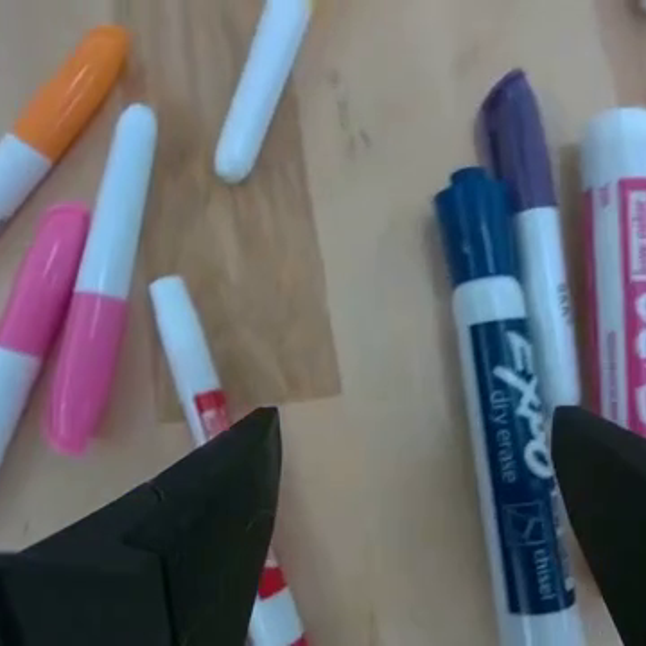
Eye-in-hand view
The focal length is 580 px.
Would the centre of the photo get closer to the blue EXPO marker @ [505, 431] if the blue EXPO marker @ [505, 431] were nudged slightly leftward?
yes
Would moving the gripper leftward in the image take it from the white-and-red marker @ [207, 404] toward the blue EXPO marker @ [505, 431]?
no
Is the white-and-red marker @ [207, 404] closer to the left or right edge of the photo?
left
